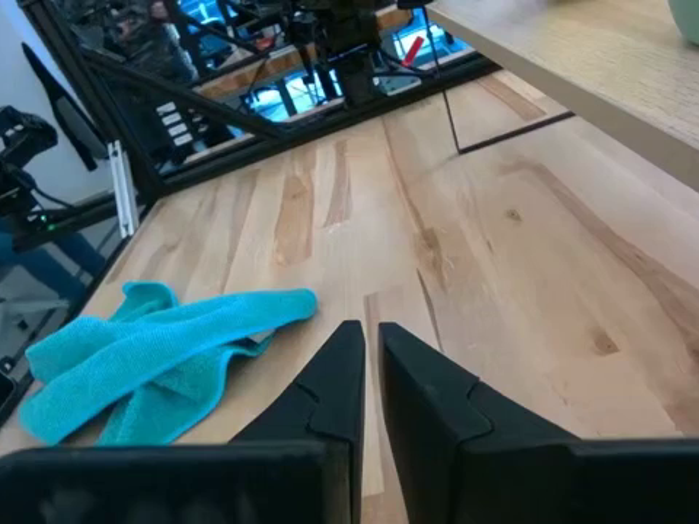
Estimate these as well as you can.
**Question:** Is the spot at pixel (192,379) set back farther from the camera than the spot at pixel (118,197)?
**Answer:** No.

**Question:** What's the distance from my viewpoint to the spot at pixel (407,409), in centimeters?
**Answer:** ~8.4 cm.

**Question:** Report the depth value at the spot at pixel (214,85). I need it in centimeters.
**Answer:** ~165.8 cm.

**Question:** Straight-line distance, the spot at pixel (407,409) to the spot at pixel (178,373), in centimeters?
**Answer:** ~25.9 cm.

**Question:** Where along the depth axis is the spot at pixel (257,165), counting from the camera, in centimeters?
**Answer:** ~71.0 cm.

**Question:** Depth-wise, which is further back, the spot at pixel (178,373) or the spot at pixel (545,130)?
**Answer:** The spot at pixel (545,130).

